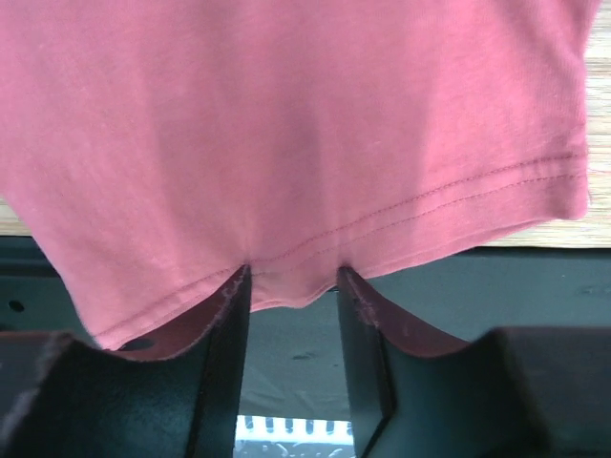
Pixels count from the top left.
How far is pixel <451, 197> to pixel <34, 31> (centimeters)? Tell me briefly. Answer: Looks like 13.9 centimeters.
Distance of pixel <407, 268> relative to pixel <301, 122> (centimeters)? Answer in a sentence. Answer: My estimate is 6.6 centimeters.
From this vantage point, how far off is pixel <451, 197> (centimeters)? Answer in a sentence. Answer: Pixel <451, 197> sits about 12.6 centimeters away.
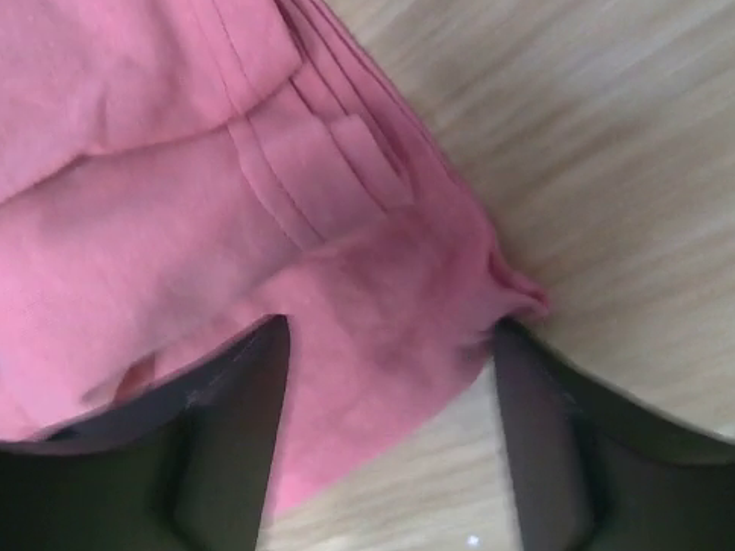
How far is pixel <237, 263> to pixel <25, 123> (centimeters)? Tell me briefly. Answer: Looks like 6.9 centimeters.
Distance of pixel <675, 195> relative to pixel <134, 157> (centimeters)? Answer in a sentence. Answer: My estimate is 13.1 centimeters.
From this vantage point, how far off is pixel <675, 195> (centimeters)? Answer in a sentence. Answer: Pixel <675, 195> sits about 12.1 centimeters away.
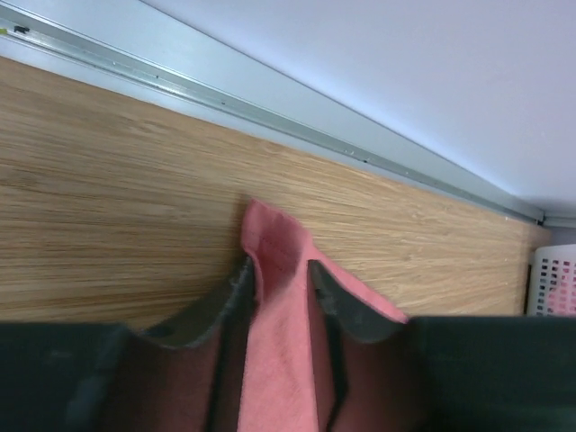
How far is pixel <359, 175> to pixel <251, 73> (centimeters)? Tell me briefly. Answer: Looks like 8.8 centimeters.
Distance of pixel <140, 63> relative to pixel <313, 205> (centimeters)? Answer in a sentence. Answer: My estimate is 10.0 centimeters.
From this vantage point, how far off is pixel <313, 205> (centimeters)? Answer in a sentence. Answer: Pixel <313, 205> sits about 18.1 centimeters away.
